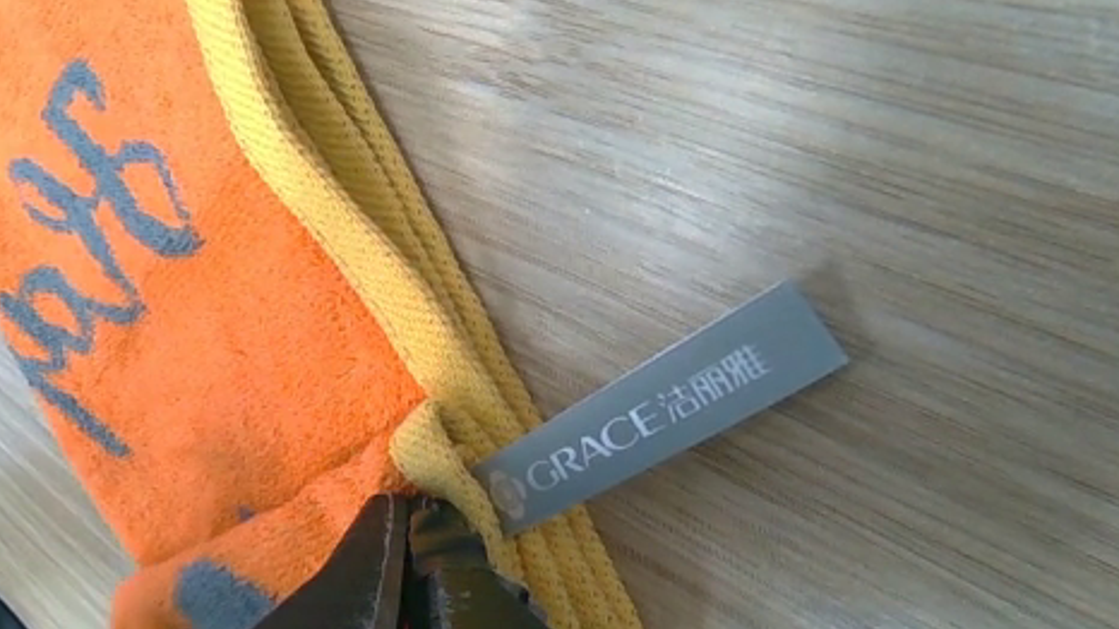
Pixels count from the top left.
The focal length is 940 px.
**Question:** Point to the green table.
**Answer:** I can't tell, because I don't see any green table.

**Question:** At which pixel can you see a grey label, and how far away, in meters?
**Answer:** (x=661, y=409), 0.115 m

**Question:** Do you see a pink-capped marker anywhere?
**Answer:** no

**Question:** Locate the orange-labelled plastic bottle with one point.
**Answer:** I don't see any orange-labelled plastic bottle in this image.

